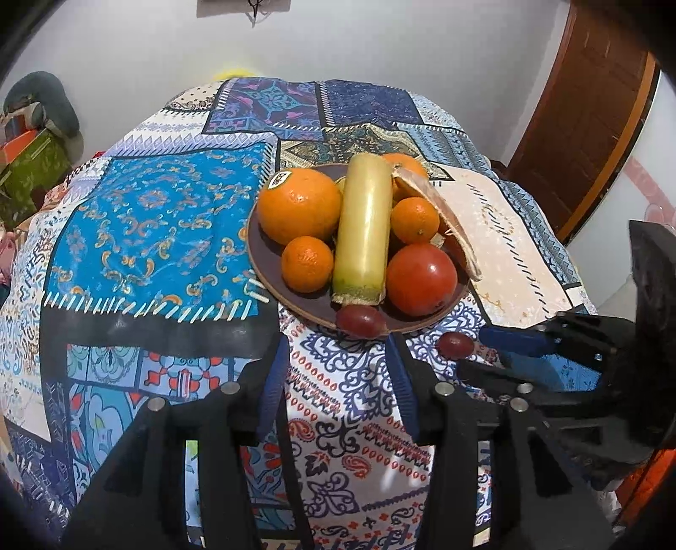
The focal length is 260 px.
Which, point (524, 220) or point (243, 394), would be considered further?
point (524, 220)

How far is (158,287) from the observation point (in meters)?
0.166

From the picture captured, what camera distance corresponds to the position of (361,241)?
6.47 inches

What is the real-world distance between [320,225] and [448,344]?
122mm

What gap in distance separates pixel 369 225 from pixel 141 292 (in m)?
0.179

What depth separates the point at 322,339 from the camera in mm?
170

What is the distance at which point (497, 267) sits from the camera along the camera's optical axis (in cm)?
23.9

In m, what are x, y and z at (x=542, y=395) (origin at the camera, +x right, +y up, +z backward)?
(0.103, -0.062, -0.090)

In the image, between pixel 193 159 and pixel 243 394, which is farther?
pixel 193 159

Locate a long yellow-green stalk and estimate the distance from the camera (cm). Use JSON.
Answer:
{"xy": [364, 231], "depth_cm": 16.6}

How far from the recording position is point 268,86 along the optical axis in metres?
0.423

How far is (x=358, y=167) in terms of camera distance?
178 mm

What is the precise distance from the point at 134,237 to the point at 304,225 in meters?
0.155

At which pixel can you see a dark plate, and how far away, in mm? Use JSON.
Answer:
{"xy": [271, 271], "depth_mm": 179}

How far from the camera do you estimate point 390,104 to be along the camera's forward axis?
0.463 meters

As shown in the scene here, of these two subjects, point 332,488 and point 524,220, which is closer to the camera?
point 332,488

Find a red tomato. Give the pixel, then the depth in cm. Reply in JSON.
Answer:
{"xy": [421, 279], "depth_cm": 15.2}

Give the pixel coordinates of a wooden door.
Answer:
[592,106]

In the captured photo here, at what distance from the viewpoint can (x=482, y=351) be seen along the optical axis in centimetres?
17.5

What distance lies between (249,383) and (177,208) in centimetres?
20.4

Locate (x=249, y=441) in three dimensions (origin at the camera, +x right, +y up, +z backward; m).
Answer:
(-0.026, -0.049, -0.061)

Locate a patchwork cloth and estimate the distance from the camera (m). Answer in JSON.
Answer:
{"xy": [161, 220], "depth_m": 0.193}
